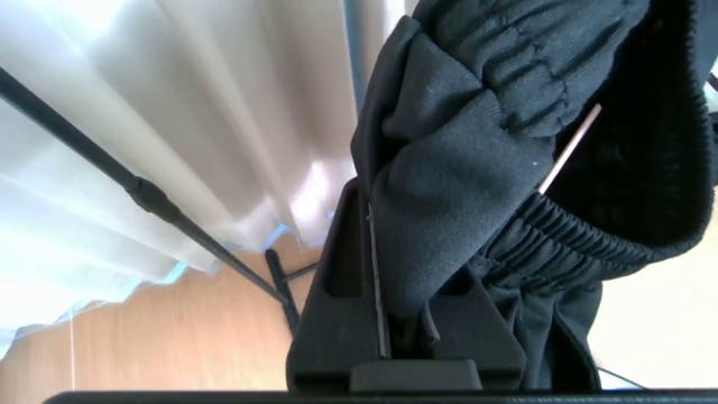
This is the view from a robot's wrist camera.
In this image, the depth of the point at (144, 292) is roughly 138.6 centimetres.
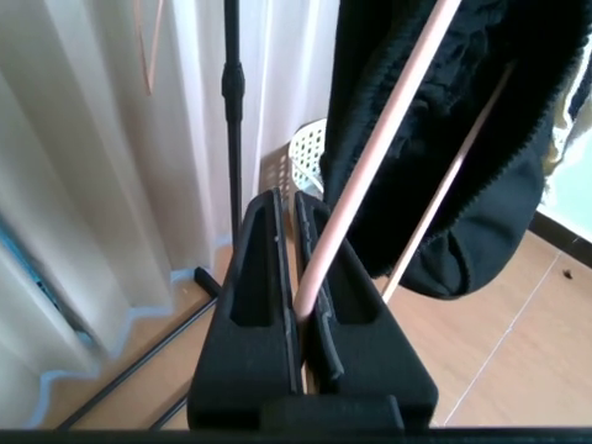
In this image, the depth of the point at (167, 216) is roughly 109.0 centimetres.
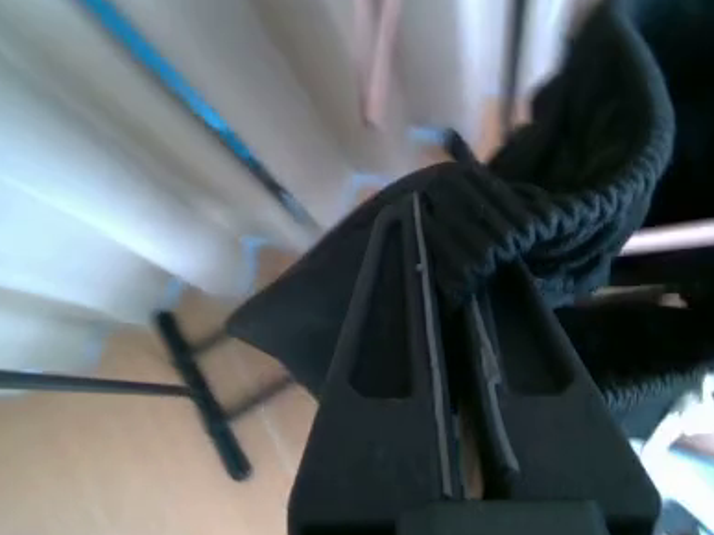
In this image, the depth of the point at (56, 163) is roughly 84.6 centimetres.
